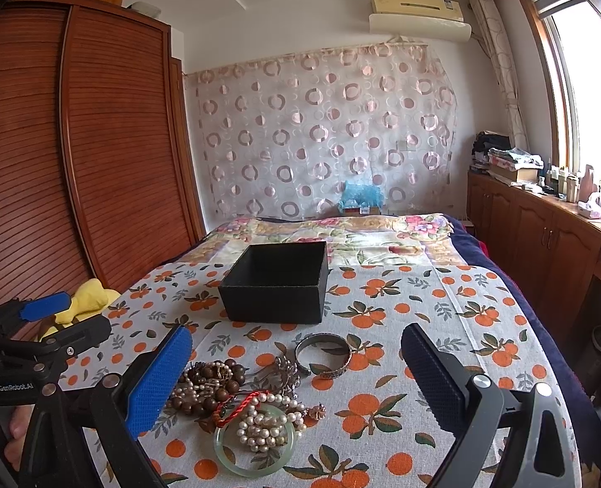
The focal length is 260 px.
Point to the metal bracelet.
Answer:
(324, 356)

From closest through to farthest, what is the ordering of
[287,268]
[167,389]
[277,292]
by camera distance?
[167,389]
[277,292]
[287,268]

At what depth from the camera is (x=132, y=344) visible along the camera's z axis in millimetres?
289

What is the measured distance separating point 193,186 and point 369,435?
7.982 feet

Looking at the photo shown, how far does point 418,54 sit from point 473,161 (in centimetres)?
102.9

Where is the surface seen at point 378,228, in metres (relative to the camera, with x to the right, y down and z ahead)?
(0.422, -0.086, 1.357)

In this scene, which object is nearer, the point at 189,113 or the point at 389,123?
the point at 389,123

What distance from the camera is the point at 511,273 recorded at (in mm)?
1245

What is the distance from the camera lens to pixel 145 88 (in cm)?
95.4

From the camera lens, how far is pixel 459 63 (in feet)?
4.819

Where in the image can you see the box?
(276, 283)

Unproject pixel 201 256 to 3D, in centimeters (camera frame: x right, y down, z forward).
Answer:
(-46.5, 5.8, 114.8)

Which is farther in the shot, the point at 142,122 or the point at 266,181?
the point at 266,181

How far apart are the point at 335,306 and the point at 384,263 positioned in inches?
28.80

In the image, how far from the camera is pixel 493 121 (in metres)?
1.577

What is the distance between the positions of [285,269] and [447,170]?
2.021 m

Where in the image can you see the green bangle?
(253,458)

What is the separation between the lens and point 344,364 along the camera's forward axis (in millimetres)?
232

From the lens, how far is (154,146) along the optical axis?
43.16 inches

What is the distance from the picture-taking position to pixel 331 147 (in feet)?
6.632
